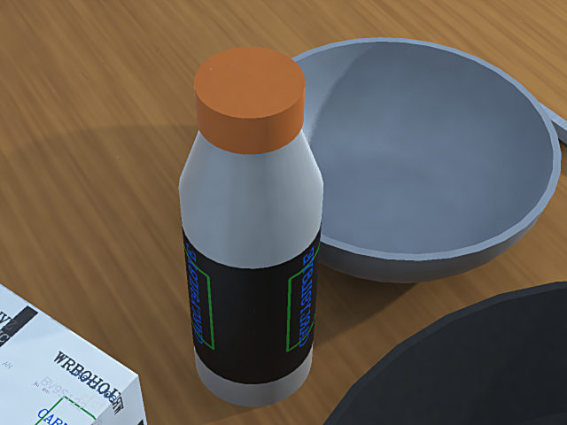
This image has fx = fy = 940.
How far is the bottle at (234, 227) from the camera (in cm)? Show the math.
True size ≈ 4.2 cm
Edge pixels: (182, 227), (321, 227)
Size in the image = 321 - 182 = 139 px
Depth = focal length × true size / size in the image = 940 × 4.2 / 139 = 28.4 cm
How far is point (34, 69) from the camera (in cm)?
46.0
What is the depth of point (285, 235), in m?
0.270
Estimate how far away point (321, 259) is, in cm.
34.4
